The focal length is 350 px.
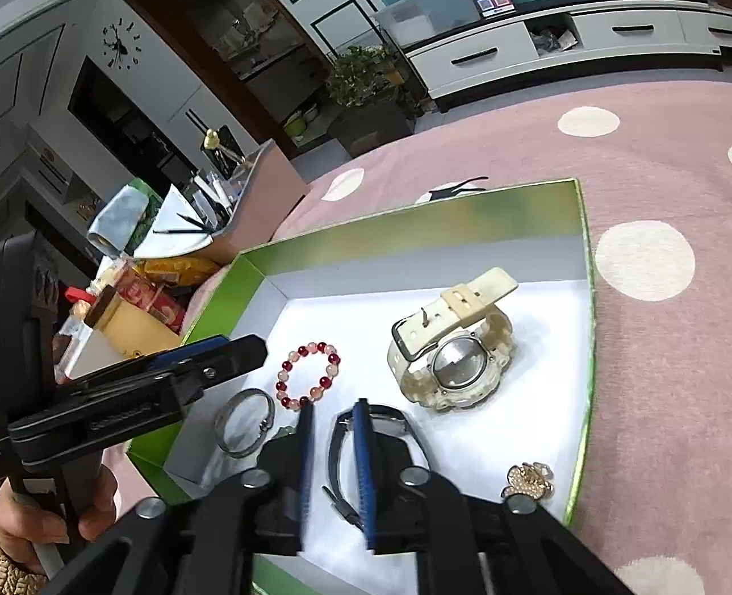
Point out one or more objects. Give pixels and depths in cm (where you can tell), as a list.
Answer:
- strap [336,464]: 18.2 cm
- box [582,315]: 17.1 cm
- bracelet [309,374]
- dark watch [390,415]: 19.5 cm

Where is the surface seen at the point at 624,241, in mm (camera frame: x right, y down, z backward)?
(172, -40, -183)

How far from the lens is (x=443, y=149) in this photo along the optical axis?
0.385 m

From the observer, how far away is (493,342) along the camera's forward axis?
0.573ft

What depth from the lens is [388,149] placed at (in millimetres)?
456

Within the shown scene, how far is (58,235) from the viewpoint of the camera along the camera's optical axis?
331.2cm

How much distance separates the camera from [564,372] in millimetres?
159

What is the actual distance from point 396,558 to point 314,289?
0.742ft

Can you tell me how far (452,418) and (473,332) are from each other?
0.049 meters

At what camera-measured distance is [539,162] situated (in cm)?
27.9

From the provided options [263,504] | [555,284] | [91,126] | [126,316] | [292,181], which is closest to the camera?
[263,504]

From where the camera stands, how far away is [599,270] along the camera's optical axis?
0.602 feet

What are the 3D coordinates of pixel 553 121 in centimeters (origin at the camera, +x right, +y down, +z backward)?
(20.7, -19.3, -30.8)

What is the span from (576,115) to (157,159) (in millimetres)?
4195

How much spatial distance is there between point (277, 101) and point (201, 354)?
3271mm

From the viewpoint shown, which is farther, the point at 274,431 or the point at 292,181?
the point at 292,181

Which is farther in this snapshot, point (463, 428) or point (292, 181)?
point (292, 181)

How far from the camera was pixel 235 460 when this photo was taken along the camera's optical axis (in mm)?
240
